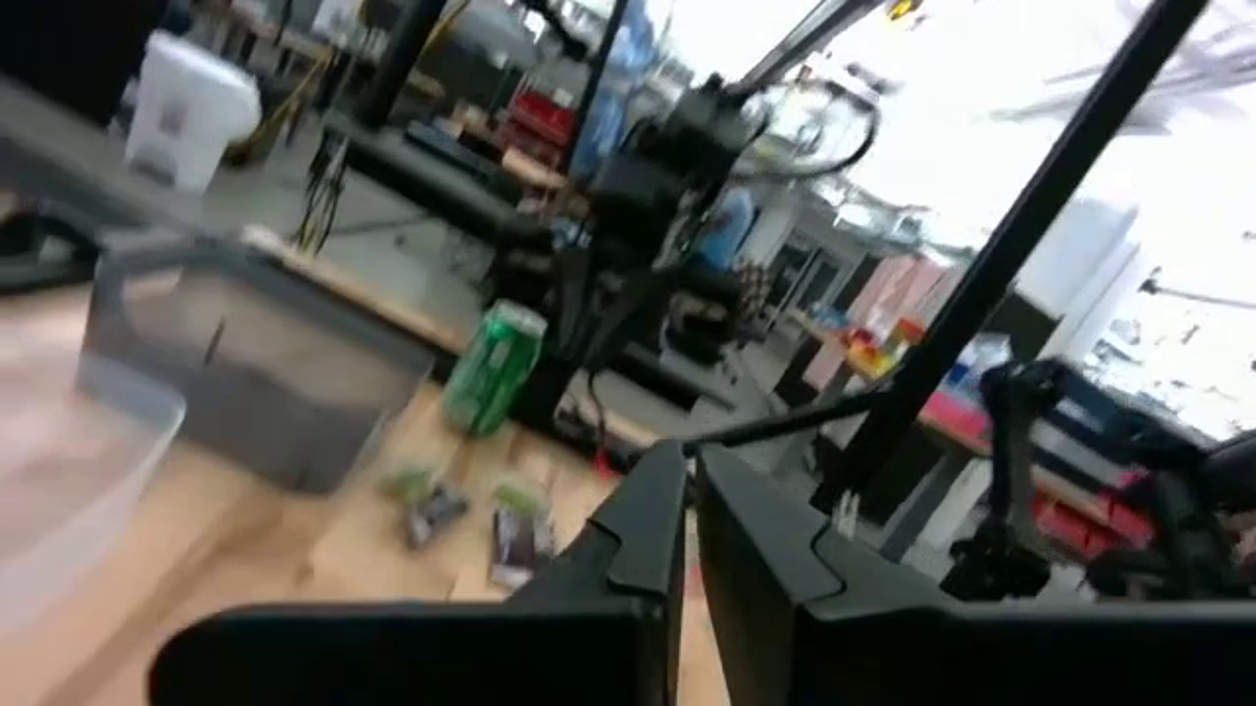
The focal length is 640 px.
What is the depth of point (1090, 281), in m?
3.829
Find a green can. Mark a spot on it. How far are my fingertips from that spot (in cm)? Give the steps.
Where the fingertips would meet: at (692, 470), depth ≈ 11.0 cm
Green can: at (495, 365), depth ≈ 58.5 cm
Ahead = object depth - fingertip depth = 58.5 - 11.0 = 47.5 cm
Right of the fingertips ≈ -13.7 cm
Down from the fingertips ≈ -1.3 cm
Straight-line distance = √(ahead² + right² + down²) = √(47.5² + (-13.7)² + (-1.3)²) = 49.5 cm
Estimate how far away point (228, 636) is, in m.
0.035
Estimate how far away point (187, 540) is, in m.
0.339
